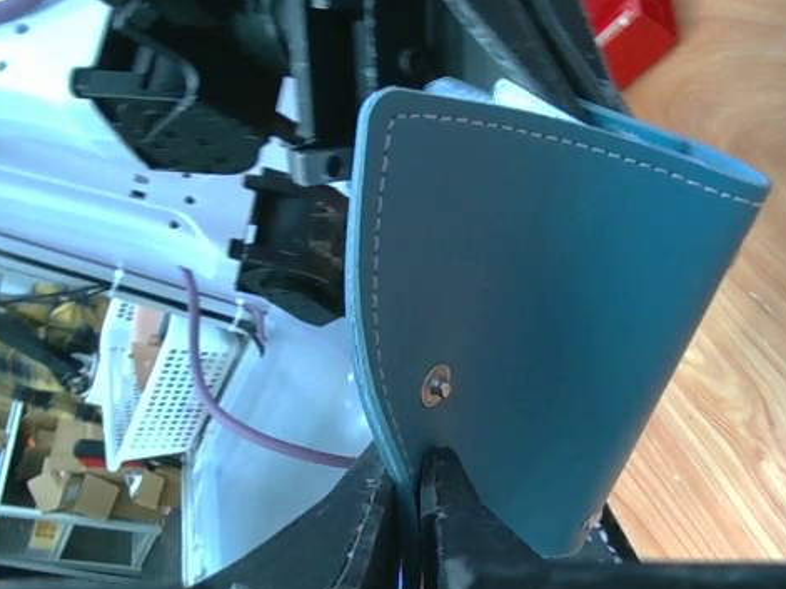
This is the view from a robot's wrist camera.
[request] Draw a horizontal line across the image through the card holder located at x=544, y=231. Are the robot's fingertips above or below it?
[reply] below
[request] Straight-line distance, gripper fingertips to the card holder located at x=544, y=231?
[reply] 5.3 centimetres
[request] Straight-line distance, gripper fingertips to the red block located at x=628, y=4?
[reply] 34.7 centimetres
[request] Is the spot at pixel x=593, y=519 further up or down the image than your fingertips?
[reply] down
